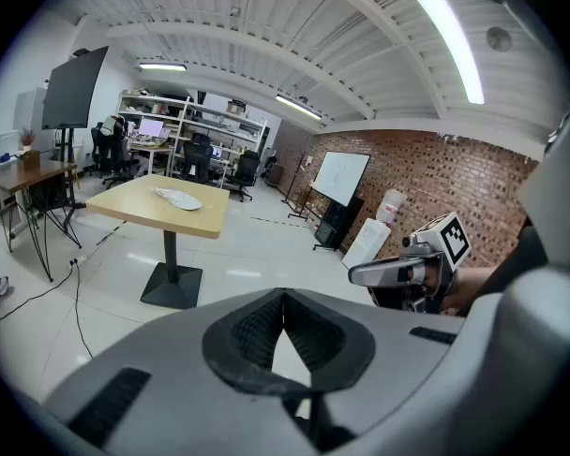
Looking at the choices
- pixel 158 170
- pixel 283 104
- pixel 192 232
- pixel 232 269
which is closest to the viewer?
pixel 192 232

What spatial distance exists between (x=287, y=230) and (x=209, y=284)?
5.663ft

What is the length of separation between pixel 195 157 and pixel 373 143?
10.276ft

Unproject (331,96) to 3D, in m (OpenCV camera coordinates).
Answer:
(1.041, -2.864, 2.324)

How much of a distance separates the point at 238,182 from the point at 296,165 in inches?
106.00

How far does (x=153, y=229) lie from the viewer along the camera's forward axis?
1249 millimetres

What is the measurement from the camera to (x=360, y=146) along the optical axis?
96.23 inches

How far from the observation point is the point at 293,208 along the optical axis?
13.183 feet

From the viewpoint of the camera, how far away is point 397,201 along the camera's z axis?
1.618 metres

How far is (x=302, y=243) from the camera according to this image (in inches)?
92.26

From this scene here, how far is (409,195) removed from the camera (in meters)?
1.625

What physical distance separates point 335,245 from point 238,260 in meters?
1.795

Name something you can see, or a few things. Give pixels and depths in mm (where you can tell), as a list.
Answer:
- plastic bag (179, 200): 527 mm
- table (121, 208)

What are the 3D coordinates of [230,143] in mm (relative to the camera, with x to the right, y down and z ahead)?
(-1644, -2535, 3686)

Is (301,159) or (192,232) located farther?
(301,159)

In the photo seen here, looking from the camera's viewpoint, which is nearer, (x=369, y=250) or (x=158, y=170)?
(x=369, y=250)

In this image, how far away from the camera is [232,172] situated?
9.875 ft

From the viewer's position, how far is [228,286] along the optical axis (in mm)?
1113
